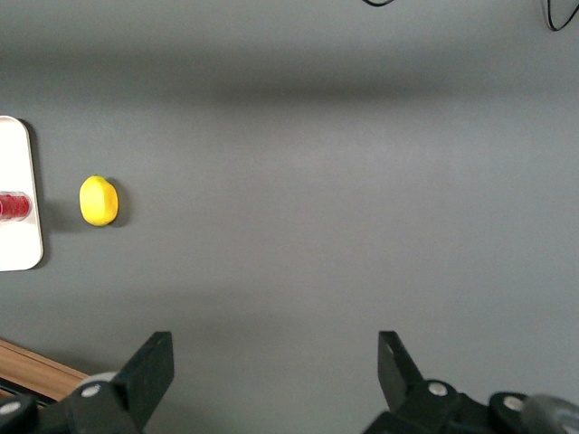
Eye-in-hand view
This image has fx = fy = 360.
Query: Estimate depth: point (243, 399). (Unit: centimeters) Just the number.
Result: 63.3
Query: Give me the direct distance from point (243, 399) to point (303, 193). (Unit: centimeters) Just the number.
Result: 37.7
Query: how far away is point (124, 308) from the camera in this shot
(Unit: centimeters) Just the number.
Result: 60.8
Query: Can you tell how far point (218, 179) is from the camera? (Unit: centimeters) Just the number.
Result: 58.2
Query: Which lies at a shorter distance from the camera: point (245, 42) or point (143, 363)?
Result: point (143, 363)
Query: I need the actual distance from point (218, 179) to point (124, 308), not the on-screen one. (Unit: centimeters) Just the number.
Result: 27.2
Query: I'd like the distance from the camera to point (303, 193). (Unit: centimeters) Just the number.
Result: 58.7
Query: How much distance separates the camera from point (485, 84)? (Unit: centimeters) Just the number.
Result: 57.1
